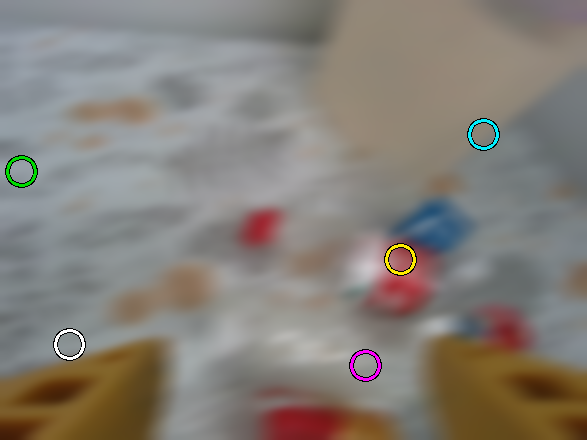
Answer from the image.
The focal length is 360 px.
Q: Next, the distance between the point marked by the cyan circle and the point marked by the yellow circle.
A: Around 20.3 cm
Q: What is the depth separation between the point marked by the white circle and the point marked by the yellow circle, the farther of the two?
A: Around 5.2 cm
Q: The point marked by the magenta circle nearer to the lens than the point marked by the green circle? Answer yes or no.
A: Yes
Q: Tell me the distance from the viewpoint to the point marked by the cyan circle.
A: Around 39.5 cm
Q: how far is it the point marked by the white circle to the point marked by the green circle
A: Around 15.2 cm
